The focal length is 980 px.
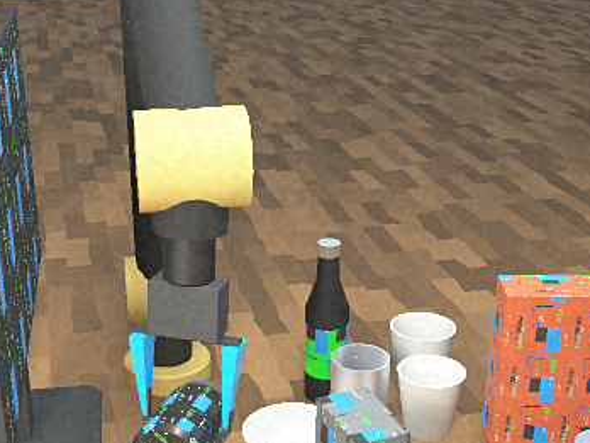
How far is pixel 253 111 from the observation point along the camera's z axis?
2890mm

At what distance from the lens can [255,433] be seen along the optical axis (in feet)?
4.060

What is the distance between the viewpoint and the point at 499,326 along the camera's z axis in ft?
3.581

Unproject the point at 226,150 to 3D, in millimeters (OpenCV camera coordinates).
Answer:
(-63, -65, 902)

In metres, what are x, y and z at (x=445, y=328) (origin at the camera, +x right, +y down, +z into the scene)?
(0.211, 0.151, 1.386)

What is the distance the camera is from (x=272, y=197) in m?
2.175

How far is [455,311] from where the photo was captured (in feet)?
5.390

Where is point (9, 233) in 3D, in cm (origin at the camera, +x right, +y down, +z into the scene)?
(-32.0, 1.3, 108.1)

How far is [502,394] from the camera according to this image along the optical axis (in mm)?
1097

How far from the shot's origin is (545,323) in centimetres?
106.5

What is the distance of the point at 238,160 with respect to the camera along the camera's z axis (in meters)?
0.905

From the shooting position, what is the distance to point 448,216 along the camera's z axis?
6.791 feet
